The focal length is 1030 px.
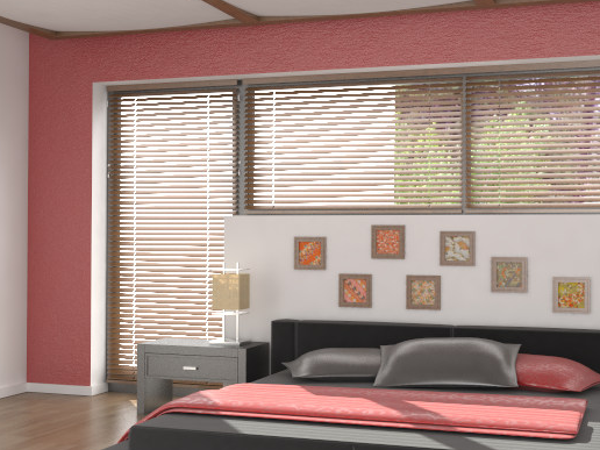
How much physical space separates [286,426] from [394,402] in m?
0.54

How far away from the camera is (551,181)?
20.1 feet

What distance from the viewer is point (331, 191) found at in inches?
257

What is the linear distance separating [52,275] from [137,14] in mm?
2057

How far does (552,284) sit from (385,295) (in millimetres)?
962

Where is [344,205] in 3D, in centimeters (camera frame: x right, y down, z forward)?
(28, -12, 652)

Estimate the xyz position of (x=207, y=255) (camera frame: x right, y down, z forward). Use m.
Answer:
(-0.62, 0.20, 6.86)

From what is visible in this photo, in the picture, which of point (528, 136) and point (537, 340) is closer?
point (537, 340)

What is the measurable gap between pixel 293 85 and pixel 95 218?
63.4 inches

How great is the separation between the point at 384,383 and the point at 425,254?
3.55ft

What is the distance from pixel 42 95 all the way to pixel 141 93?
686 millimetres

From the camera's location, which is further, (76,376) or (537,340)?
(76,376)

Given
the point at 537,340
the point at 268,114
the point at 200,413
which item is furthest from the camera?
the point at 268,114

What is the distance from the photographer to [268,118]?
6.74m

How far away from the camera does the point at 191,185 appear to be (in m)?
6.85

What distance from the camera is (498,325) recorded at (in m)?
5.93

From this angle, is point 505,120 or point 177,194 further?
point 177,194

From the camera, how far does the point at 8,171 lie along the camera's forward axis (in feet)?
22.3

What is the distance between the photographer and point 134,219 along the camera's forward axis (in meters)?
7.03

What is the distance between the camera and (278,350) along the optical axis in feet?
20.1

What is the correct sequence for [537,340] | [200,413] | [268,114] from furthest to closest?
[268,114] → [537,340] → [200,413]

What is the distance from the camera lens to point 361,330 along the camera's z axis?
5986mm

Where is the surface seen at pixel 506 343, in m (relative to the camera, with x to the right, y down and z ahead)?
(1.13, 0.65, 5.73)
